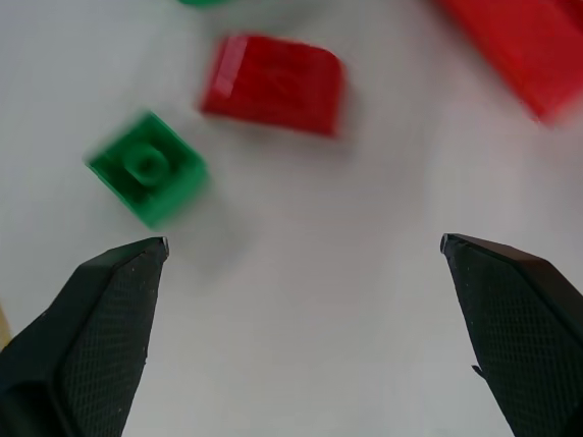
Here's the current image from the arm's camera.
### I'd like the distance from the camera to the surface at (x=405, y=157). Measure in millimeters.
about 185 mm

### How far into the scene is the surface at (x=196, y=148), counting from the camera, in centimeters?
about 18.7 cm

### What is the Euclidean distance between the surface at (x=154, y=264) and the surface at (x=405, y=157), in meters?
about 0.129 m

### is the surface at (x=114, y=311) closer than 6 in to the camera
yes

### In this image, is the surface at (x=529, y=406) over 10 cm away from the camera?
no

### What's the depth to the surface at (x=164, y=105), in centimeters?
about 19.4 cm

